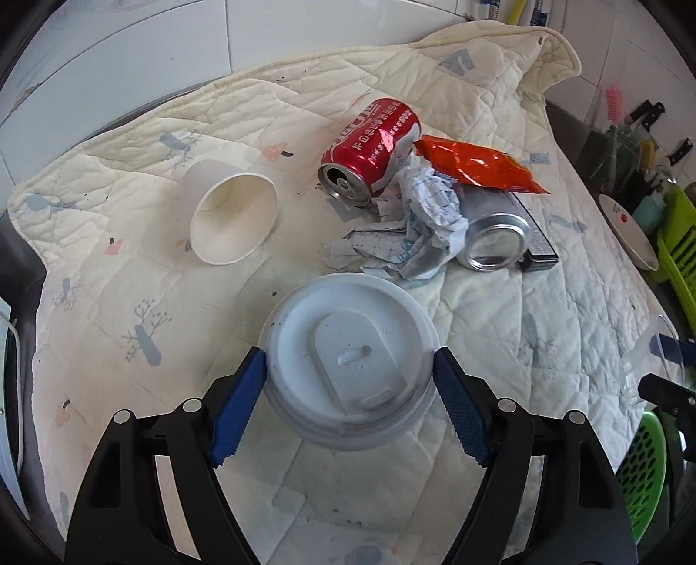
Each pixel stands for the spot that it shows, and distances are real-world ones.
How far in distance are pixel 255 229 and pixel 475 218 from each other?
6.86 inches

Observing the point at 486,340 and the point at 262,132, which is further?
the point at 262,132

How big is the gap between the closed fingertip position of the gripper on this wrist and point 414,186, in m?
0.094

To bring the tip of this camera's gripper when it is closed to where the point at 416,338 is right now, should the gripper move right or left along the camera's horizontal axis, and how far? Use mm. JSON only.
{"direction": "right", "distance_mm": 30}

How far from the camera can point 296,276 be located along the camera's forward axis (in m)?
0.195

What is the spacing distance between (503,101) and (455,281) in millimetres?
262

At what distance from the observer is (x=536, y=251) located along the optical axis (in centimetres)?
20.2

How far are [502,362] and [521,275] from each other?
9.3 centimetres

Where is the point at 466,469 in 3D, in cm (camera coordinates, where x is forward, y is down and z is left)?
(12.3, 11.6, -7.1)

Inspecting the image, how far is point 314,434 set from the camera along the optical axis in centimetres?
10.1

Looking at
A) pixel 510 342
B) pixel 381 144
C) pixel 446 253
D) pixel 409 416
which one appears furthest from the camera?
pixel 381 144

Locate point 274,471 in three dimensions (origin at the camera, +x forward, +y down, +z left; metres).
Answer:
(0.119, 0.108, 0.043)

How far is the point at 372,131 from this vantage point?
0.666 feet

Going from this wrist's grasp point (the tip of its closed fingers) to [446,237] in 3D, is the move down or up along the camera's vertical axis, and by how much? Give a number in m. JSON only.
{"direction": "up", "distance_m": 0.059}

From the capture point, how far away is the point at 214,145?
23.3cm

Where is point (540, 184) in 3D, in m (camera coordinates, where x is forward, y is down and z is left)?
(0.290, -0.135, -0.267)

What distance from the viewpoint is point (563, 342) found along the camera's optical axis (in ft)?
0.570

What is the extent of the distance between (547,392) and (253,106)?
0.373 metres

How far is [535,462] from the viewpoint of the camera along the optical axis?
0.120 metres

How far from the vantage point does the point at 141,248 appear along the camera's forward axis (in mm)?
201

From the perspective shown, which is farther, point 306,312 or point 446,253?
point 446,253

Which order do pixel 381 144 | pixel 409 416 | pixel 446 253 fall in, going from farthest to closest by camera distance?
1. pixel 381 144
2. pixel 446 253
3. pixel 409 416

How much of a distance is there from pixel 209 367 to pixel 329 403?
94 millimetres

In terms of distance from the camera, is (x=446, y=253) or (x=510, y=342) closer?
(x=446, y=253)

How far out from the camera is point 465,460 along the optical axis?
0.127 m

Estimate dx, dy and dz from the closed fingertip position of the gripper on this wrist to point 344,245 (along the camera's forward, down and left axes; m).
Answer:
(0.060, -0.060, 0.004)

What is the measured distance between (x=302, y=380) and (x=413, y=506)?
0.104m
